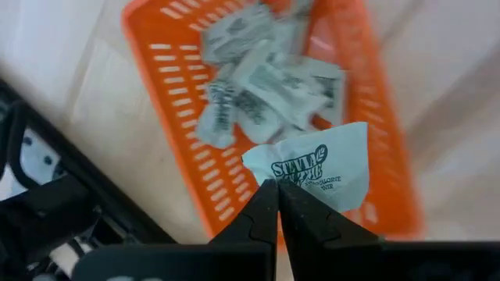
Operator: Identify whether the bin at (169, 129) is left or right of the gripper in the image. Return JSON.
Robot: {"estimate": "left"}
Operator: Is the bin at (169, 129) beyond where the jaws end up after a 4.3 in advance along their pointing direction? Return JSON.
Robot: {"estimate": false}
